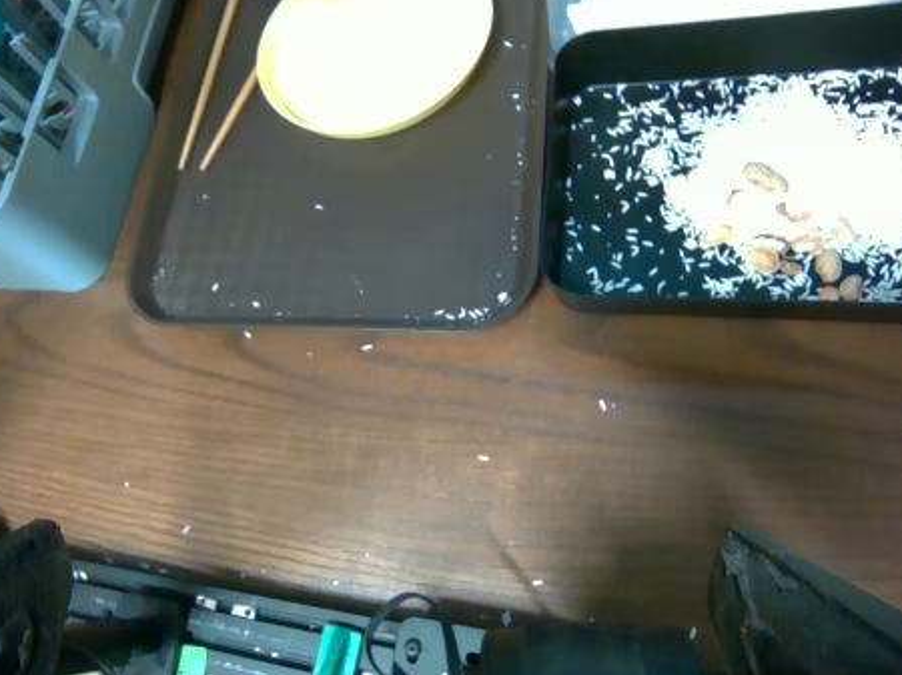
jaw tips to the dark brown serving tray @ (371, 235) forward along the gripper's pointing direction (mm) = 367
end effector lateral offset to the black tray @ (608, 219) (mm) = right: 139
the dark brown serving tray @ (371, 235) lateral offset from the jaws (mm) = left: 9
